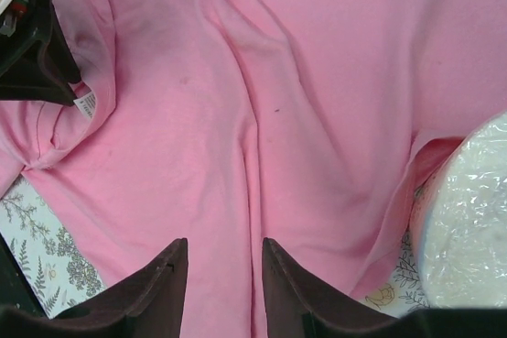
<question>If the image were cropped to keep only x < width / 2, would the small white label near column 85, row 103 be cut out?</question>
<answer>No</answer>
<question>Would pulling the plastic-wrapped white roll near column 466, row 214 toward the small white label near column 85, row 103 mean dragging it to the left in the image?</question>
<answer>Yes</answer>
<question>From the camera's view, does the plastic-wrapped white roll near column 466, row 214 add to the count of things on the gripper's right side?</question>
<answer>Yes</answer>
